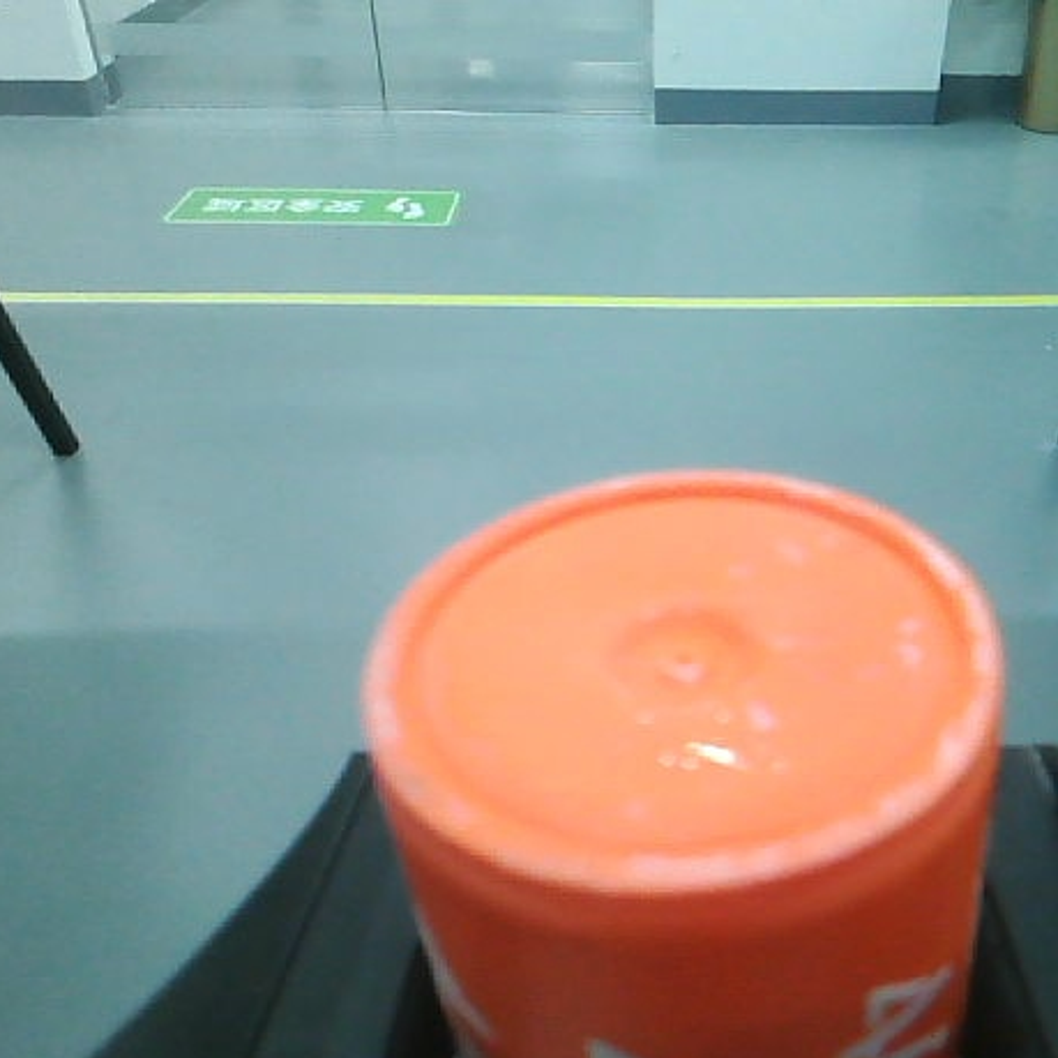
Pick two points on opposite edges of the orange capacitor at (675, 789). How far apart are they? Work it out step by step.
Physical size ~ 4.2 cm
Edge pixels: (379, 789), (994, 789)
Size in the image = 994 - 379 = 615 px
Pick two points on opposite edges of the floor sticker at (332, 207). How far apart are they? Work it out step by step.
Physical size ~ 77.9 cm
Edge pixels: (174, 205), (459, 209)
Size in the image = sqrt((459 - 174)**2 + (209 - 205)**2) = 285 px
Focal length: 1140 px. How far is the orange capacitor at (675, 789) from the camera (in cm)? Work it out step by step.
Depth = focal length * physical size / size in the image = 1140 * 4.2 / 615 = 7.8 cm
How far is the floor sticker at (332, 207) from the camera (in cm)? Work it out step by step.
Depth = focal length * physical size / size in the image = 1140 * 77.9 / 285 = 311.6 cm
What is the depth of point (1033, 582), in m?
1.807
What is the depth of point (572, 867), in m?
0.080
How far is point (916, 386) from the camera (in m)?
2.336
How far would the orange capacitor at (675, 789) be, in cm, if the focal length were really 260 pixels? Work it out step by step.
Depth = focal length * physical size / size in the image = 260 * 4.2 / 615 = 1.8 cm
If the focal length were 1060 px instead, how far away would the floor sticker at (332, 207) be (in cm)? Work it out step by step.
Depth = focal length * physical size / size in the image = 1060 * 77.9 / 285 = 289.7 cm
